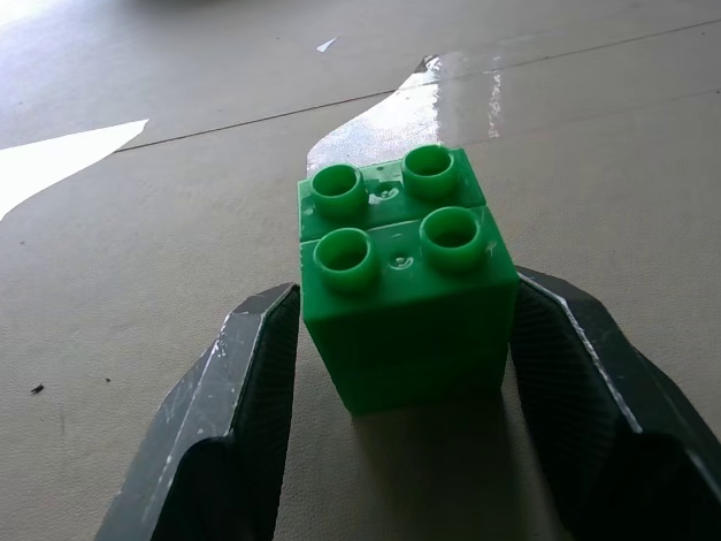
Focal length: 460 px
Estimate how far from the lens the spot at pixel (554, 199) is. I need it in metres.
0.128 m
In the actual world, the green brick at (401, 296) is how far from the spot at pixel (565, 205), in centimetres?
7.5 cm
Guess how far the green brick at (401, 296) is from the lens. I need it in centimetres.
7.4 cm
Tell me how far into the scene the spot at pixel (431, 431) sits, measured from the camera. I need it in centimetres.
9.2 cm
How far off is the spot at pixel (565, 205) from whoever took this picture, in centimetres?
12.5 cm
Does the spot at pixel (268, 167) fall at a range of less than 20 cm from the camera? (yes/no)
Yes
